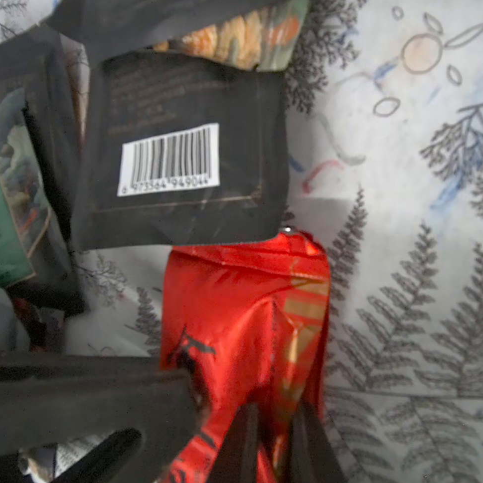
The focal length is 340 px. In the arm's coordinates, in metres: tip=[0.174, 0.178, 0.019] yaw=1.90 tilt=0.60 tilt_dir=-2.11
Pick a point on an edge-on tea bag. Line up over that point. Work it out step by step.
Edge-on tea bag: pixel (183, 179)
Where the gripper would land: (275, 421)
Error right in the picture ≈ -0.028 m
Error up in the picture ≈ 0.064 m
Picture right, in the arm's axes = (cos(yaw), sin(yaw)) = (cos(1.90), sin(1.90)) = (-0.323, 0.946)
Picture up, in the arm's axes = (-sin(yaw), cos(yaw)) = (-0.946, -0.323)
Move = error right × picture right + error up × picture up = -0.028 × (-0.323, 0.946) + 0.064 × (-0.946, -0.323) = (-0.052, -0.047) m
New position = tip + move = (0.174, 0.178) + (-0.052, -0.047) = (0.122, 0.131) m
Distance to move = √((-0.052)² + (-0.047)²) = 0.070 m
Lined up to begin with (within 0.02 m)? 0.070 ≥ 0.02, so no
